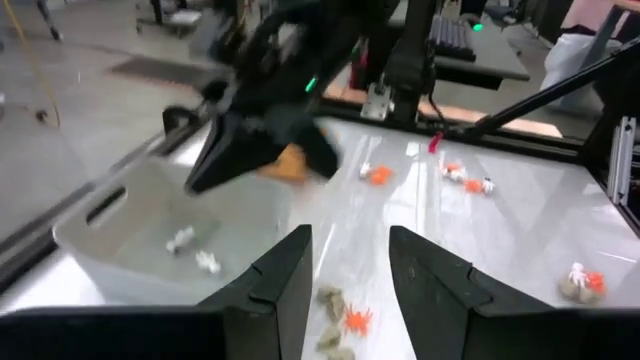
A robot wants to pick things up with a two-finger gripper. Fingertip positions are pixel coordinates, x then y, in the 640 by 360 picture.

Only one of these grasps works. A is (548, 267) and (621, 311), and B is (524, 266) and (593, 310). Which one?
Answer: A

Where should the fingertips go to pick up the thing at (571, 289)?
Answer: [[562, 259], [597, 314]]

